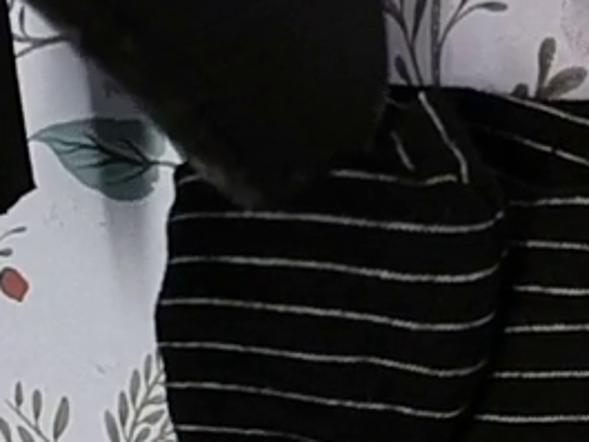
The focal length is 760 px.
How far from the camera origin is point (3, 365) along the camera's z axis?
139mm

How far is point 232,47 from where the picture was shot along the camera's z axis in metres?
0.047

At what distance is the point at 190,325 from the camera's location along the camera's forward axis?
0.082 metres

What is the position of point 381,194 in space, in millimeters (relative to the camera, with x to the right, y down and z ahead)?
(9, -3, 75)

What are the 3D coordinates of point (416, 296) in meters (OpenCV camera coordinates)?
(0.012, 0.008, 0.076)

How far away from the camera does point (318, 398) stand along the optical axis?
78mm

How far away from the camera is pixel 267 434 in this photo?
0.256ft

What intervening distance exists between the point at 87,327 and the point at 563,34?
0.093m

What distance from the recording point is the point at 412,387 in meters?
0.077

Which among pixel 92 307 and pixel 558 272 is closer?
pixel 558 272

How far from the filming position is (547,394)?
0.085m

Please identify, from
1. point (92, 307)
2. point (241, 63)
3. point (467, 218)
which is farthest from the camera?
point (92, 307)

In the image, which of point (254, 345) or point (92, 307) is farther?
point (92, 307)

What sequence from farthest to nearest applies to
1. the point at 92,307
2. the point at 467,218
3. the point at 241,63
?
the point at 92,307, the point at 467,218, the point at 241,63

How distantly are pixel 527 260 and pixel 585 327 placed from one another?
0.036ft

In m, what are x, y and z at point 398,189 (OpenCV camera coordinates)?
(0.010, -0.003, 0.075)

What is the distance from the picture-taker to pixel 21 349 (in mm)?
138

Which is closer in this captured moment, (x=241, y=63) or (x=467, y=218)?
(x=241, y=63)

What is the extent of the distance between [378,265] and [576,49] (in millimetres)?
50

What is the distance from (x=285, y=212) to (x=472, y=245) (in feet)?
0.064

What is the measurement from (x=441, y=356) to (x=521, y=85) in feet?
0.154

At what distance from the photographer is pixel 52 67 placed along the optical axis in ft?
0.469
